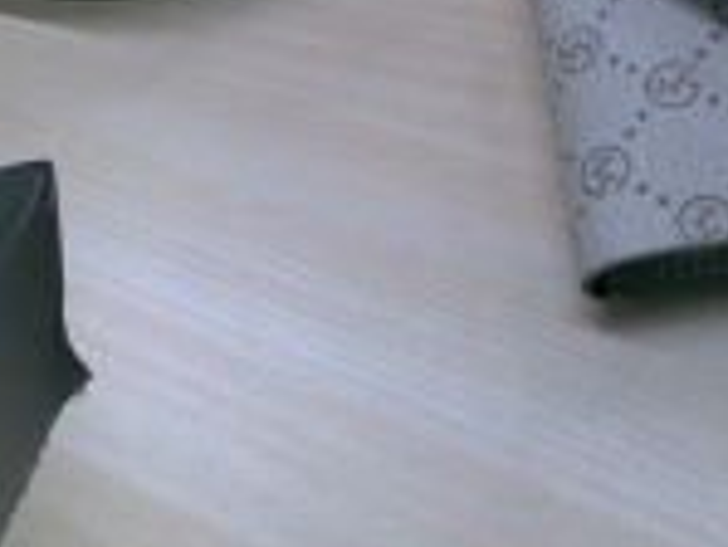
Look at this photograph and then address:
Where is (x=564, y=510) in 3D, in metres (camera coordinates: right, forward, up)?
(0.031, 0.170, -0.036)

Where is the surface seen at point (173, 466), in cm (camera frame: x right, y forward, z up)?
(-3.3, 18.7, -3.3)

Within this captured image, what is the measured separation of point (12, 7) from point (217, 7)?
0.174 ft

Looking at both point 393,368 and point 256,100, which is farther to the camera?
point 256,100

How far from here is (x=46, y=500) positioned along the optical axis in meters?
0.189

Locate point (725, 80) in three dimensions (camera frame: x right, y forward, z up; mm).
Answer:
(58, 172, 31)

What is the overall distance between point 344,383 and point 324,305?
0.61 inches

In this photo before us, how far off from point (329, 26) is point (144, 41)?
4.2cm

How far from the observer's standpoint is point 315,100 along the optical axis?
0.701ft

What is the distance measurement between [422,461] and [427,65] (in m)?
0.080

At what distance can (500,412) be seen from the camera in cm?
17.9

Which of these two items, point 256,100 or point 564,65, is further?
point 256,100

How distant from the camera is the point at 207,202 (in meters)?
0.208

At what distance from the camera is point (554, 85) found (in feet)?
0.611

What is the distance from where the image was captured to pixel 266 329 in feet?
0.637

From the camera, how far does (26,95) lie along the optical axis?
231 mm

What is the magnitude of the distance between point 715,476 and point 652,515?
1.1cm

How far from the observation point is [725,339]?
0.578 feet

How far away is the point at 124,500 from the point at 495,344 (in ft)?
0.227

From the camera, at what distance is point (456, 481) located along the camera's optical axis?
176mm
